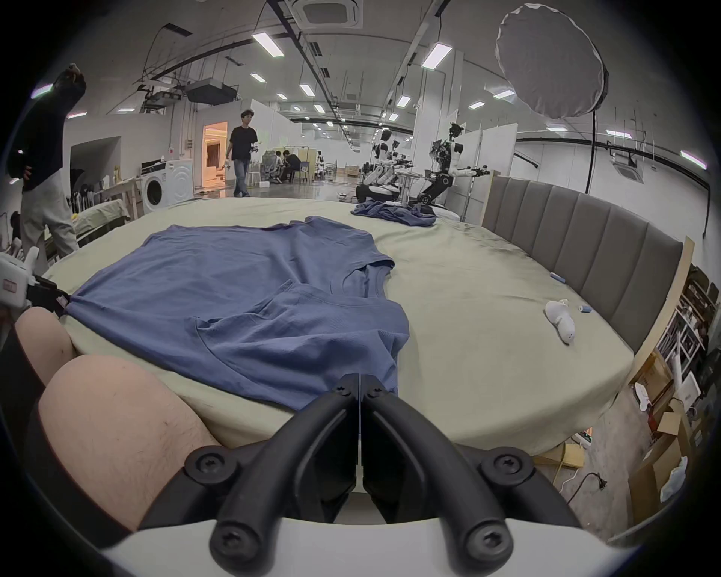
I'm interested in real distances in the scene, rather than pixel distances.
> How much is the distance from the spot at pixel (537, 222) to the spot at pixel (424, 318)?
Roughly 0.87 m in a straight line.
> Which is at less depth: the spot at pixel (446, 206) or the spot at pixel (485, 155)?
The spot at pixel (485, 155) is nearer.
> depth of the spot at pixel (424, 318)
The camera is 0.29 m from the spot at pixel (424, 318).
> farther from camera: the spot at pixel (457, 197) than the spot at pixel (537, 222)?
Yes.
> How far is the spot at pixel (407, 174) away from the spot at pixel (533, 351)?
Approximately 4.01 m.
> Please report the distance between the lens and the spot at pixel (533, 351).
I'd estimate 0.25 m.
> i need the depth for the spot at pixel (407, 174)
Estimated at 3.54 m.
